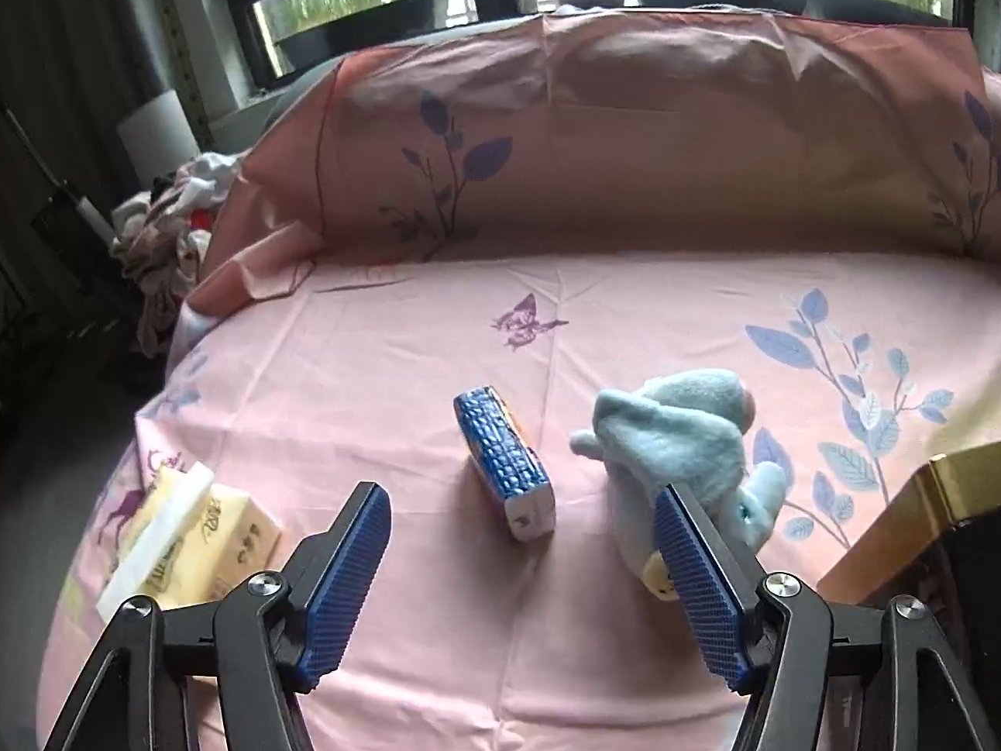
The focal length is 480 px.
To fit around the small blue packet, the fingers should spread 2.8cm.
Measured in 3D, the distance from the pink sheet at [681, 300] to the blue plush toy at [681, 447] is 20.7cm.
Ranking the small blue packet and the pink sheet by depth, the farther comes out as the pink sheet.
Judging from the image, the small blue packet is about 8.8cm long.
